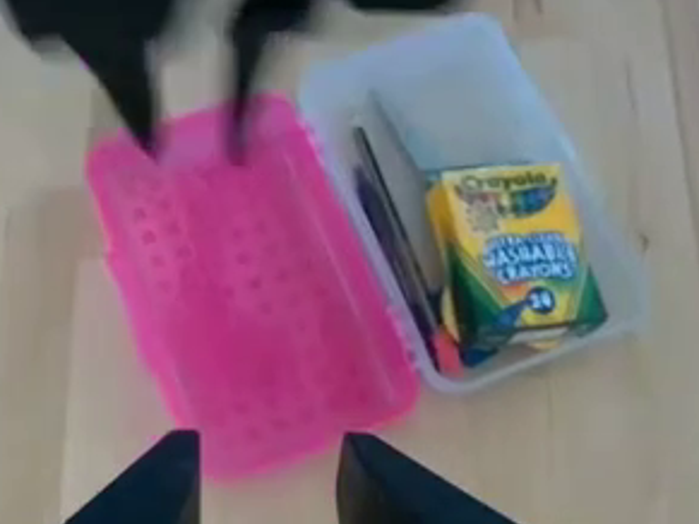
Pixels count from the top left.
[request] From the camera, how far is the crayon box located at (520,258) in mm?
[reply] 447
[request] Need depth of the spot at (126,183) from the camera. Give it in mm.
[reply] 482
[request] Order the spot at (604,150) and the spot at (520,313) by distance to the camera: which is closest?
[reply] spot at (520,313)
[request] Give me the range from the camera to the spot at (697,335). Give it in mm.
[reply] 495
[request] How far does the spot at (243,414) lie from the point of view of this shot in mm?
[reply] 439
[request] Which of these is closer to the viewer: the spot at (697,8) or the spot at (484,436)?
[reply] spot at (484,436)
